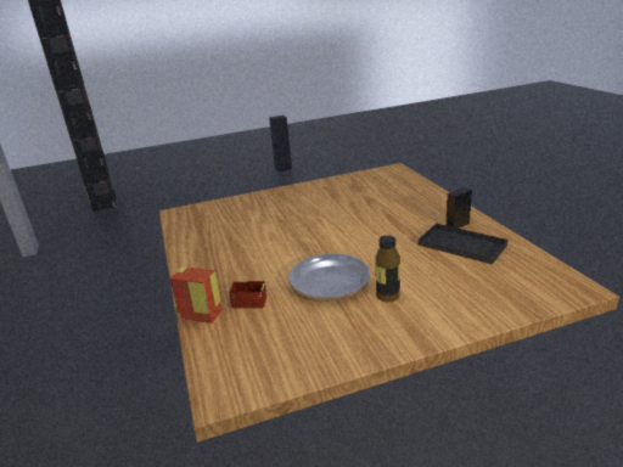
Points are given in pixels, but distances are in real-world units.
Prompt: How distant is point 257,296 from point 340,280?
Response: About 7.0 inches

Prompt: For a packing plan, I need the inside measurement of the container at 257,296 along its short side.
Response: About 1.5 inches

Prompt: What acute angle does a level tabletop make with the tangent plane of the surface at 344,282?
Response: About 0°

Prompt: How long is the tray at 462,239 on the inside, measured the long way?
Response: About 6.5 inches

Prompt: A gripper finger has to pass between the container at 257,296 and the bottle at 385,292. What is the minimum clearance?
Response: About 8.4 inches

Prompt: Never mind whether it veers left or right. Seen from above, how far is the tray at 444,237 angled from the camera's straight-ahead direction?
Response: About 50°

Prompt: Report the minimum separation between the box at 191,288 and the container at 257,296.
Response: About 0.7 inches

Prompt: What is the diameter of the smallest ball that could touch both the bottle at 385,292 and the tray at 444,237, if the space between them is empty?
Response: About 7.2 inches

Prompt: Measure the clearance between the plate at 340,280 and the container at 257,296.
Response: About 1.9 inches

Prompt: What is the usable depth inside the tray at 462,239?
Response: About 0.5 inches

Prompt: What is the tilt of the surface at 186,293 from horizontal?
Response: About 90°

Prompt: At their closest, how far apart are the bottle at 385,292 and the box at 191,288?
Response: About 11.7 inches

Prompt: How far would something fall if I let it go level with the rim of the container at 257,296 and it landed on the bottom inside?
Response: About 1.3 inches

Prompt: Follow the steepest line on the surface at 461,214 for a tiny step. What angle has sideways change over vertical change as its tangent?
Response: About 0°

